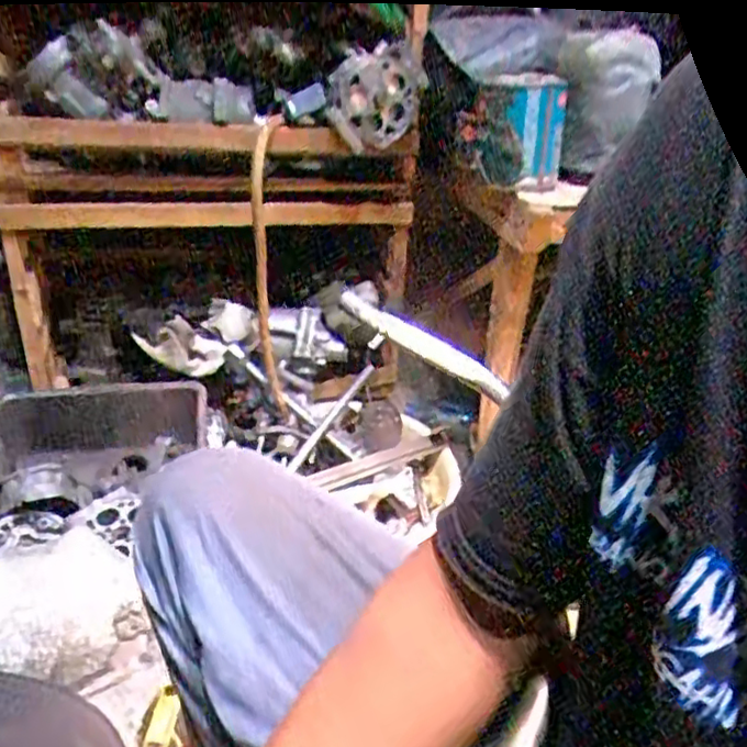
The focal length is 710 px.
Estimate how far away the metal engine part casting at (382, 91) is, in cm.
103.6
